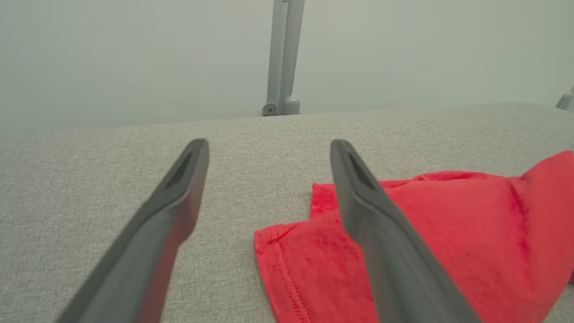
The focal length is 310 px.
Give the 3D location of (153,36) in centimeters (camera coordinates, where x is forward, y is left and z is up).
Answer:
(55.0, 25.9, 24.3)

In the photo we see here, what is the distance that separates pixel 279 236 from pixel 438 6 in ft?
2.41

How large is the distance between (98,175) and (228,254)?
0.505ft

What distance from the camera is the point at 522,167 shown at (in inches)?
14.55

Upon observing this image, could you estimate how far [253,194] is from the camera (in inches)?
10.94

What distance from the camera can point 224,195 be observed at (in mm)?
272

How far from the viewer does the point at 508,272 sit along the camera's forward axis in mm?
197

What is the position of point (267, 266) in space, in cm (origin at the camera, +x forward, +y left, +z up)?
(21.0, 1.4, -7.0)

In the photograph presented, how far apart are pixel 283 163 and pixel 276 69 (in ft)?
1.36

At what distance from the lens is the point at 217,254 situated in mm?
224

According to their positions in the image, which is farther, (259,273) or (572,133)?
(572,133)

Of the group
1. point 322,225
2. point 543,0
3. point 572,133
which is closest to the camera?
point 322,225

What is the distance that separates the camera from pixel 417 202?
0.720 ft

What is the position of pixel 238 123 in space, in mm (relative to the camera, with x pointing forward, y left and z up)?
(392, 63, 49)

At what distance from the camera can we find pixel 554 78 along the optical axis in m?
0.97

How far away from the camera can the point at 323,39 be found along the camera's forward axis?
676 millimetres

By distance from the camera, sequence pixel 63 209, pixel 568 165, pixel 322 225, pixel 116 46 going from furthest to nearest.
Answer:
pixel 116 46, pixel 568 165, pixel 63 209, pixel 322 225

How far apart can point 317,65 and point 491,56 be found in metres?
0.51

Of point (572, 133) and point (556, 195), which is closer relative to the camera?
point (556, 195)

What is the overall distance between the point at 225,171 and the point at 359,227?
22.7cm

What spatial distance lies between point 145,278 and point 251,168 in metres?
0.24

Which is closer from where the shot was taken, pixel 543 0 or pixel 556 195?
pixel 556 195

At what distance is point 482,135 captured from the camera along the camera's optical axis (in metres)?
0.42
